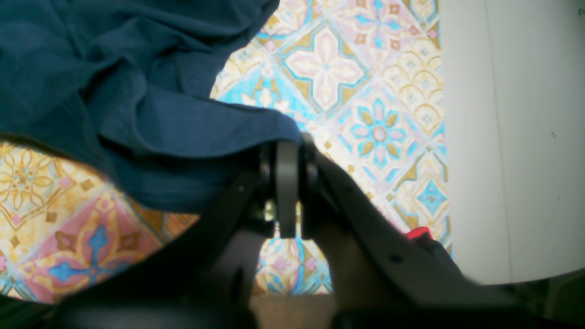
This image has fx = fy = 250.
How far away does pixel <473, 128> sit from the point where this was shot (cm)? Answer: Around 30.4 cm.
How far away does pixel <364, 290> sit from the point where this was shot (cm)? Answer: Around 6.4 cm.
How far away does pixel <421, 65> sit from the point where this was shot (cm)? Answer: Around 29.7 cm.
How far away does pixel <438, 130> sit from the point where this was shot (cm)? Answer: Around 29.0 cm.
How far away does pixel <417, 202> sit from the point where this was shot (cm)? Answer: Around 26.9 cm.
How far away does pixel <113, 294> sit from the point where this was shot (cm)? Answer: Around 4.7 cm.
